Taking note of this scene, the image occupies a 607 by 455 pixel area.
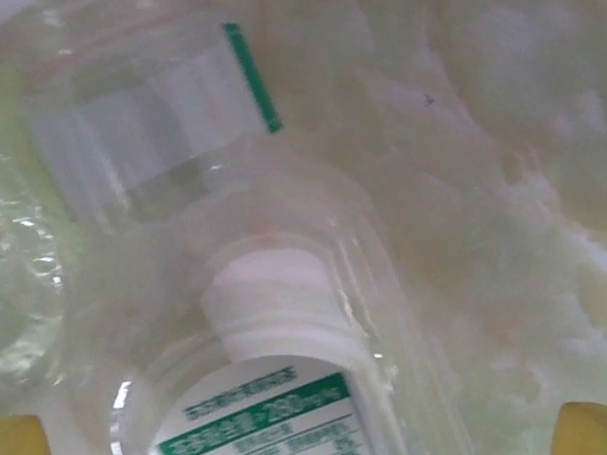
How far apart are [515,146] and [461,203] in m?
0.02

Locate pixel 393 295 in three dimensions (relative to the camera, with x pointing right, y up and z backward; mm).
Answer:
(22, -17, -136)

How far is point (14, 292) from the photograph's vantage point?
0.425 feet

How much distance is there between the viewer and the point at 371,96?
123mm

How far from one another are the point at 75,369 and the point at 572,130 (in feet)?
0.44

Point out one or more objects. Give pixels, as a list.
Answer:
- green-labelled bottle [279,438]

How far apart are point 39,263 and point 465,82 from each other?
0.357ft

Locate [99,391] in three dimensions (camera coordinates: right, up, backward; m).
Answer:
(-0.052, -0.042, -0.137)

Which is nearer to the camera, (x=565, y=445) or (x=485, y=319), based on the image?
(x=565, y=445)

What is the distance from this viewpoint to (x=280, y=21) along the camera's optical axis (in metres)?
0.12

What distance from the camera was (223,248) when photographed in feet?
0.42

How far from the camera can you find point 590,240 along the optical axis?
0.14m

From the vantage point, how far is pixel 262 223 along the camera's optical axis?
12.8 centimetres

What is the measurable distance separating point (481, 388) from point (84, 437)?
4.15 inches

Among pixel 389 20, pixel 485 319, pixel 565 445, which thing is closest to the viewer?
pixel 565 445

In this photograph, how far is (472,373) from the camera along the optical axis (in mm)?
143

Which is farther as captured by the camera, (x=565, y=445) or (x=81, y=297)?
(x=81, y=297)

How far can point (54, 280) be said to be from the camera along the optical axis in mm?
130
